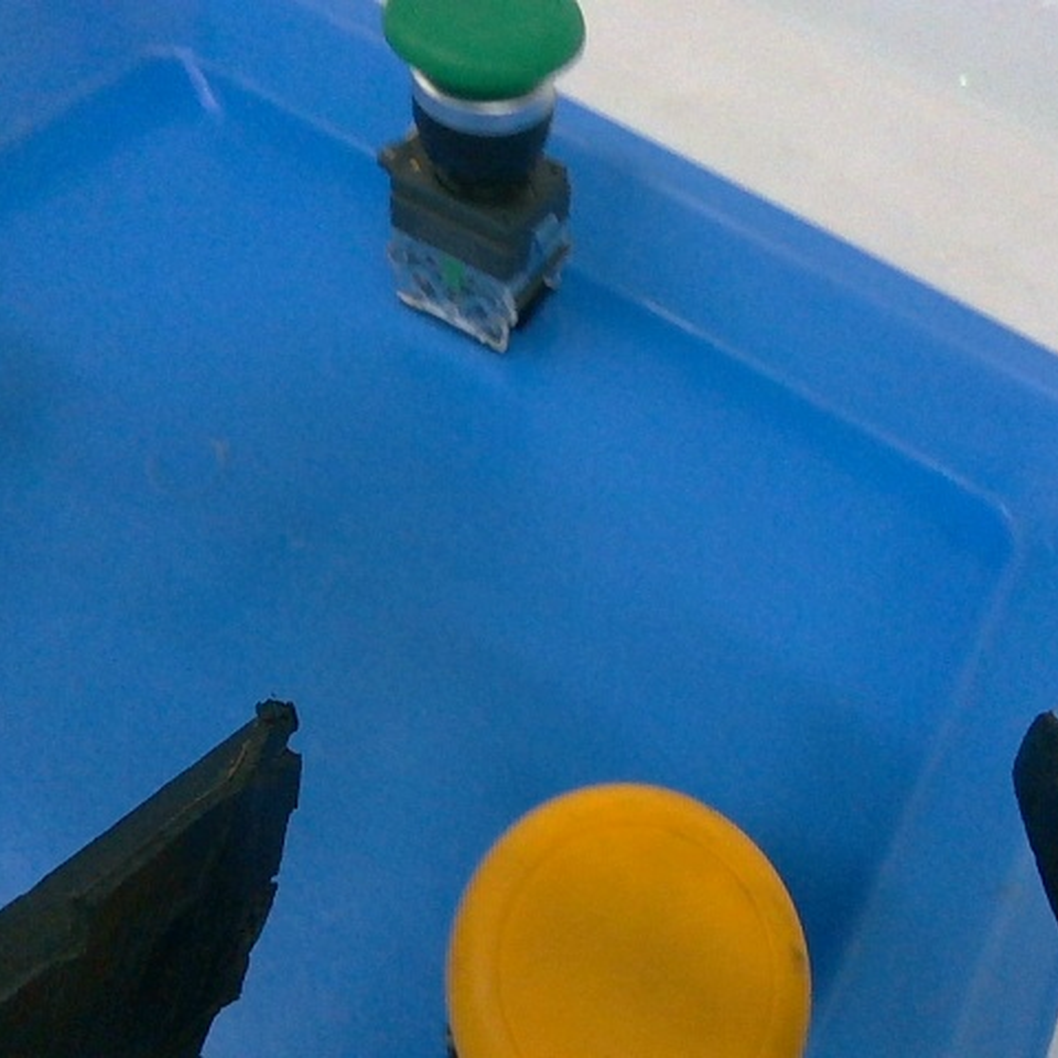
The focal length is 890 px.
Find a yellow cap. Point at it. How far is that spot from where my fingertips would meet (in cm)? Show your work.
Where the fingertips would meet: at (653, 745), depth ≈ 10.1 cm
Yellow cap: at (629, 926), depth ≈ 9.3 cm
Ahead = object depth − fingertip depth = 9.3 − 10.1 = -0.8 cm
Right of the fingertips ≈ -0.3 cm
Down from the fingertips ≈ 1.7 cm
Distance = √(ahead² + right² + down²) = √((-0.8)² + (-0.3)² + 1.7²) = 1.9 cm
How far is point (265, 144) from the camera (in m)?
0.254
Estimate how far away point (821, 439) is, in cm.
22.7
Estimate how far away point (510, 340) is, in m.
0.229
